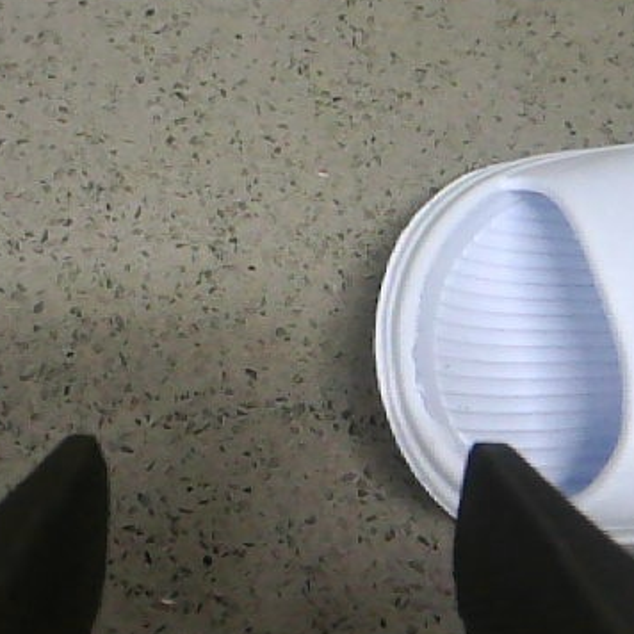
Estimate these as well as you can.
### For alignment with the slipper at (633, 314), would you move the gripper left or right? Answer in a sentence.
To line up with the slipper at (633, 314), the gripper must shift right.

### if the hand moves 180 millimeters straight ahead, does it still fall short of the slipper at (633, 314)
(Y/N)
N

